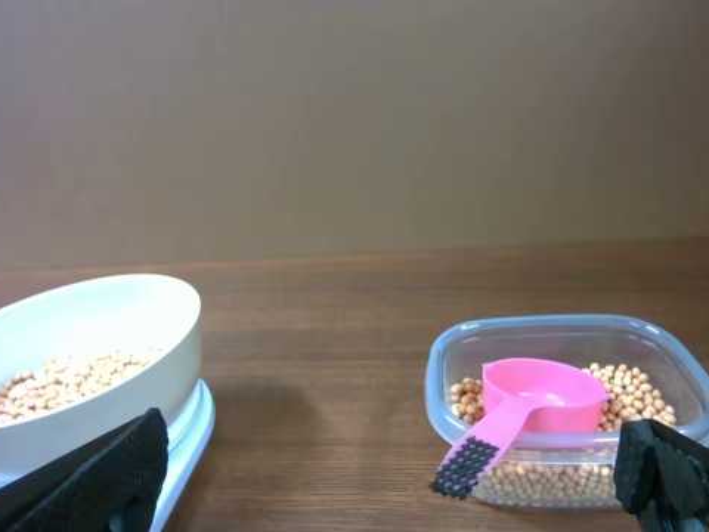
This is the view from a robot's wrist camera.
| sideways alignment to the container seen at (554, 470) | 0.082 metres right. |
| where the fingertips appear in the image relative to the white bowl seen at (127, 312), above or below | Below. |
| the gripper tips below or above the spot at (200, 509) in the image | Above. |
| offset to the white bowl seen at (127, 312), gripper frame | 0.218 metres left, 0.120 metres down, 0.255 metres forward. |
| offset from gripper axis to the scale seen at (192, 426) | 0.145 metres left, 0.167 metres down. |
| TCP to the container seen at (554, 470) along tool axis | 0.116 metres. |
